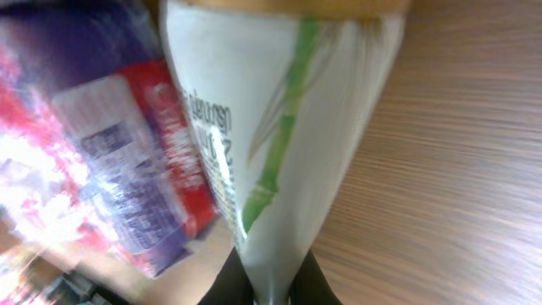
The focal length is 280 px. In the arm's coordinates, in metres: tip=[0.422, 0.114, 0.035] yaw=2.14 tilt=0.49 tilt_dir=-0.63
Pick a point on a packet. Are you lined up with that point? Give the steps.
Packet: pixel (279, 127)
Where the gripper would land: (307, 185)
Error right in the picture ≈ -0.002 m
Error up in the picture ≈ 0.044 m
Picture right, in the arm's axes = (cos(yaw), sin(yaw)) = (cos(2.14), sin(2.14)) = (-0.539, 0.842)
Picture up, in the arm's axes = (-sin(yaw), cos(yaw)) = (-0.842, -0.539)
Move = error right · picture right + error up · picture up = -0.002 · (-0.539, 0.842) + 0.044 · (-0.842, -0.539) = (-0.036, -0.025) m
Goal = tip + move = (0.422, 0.114) + (-0.036, -0.025) = (0.386, 0.089) m
Length of the move = √((-0.036)² + (-0.025)²) = 0.044 m
Lined up (within 0.02 m)? 0.044 ≥ 0.02, so no
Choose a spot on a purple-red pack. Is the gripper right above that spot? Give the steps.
Purple-red pack: pixel (93, 161)
Where the gripper would land: (307, 185)
Error right in the picture ≈ -0.067 m
Error up in the picture ≈ 0.023 m
Picture right, in the arm's axes = (cos(yaw), sin(yaw)) = (cos(2.14), sin(2.14)) = (-0.539, 0.842)
Picture up, in the arm's axes = (-sin(yaw), cos(yaw)) = (-0.842, -0.539)
Move = error right · picture right + error up · picture up = -0.067 · (-0.539, 0.842) + 0.023 · (-0.842, -0.539) = (0.017, -0.069) m
Goal = tip + move = (0.422, 0.114) + (0.017, -0.069) = (0.439, 0.045) m
Length of the move = √(0.017² + (-0.069)²) = 0.071 m
Lined up (within 0.02 m)? 0.071 ≥ 0.02, so no
